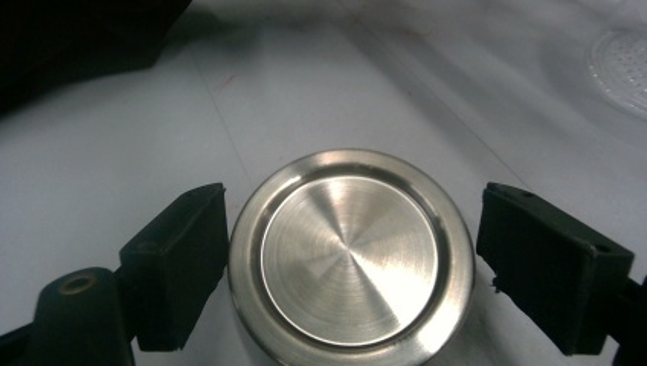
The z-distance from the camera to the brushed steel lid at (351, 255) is 3 inches.
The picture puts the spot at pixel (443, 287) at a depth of 3 inches.
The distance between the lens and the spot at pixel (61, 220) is 5 inches.
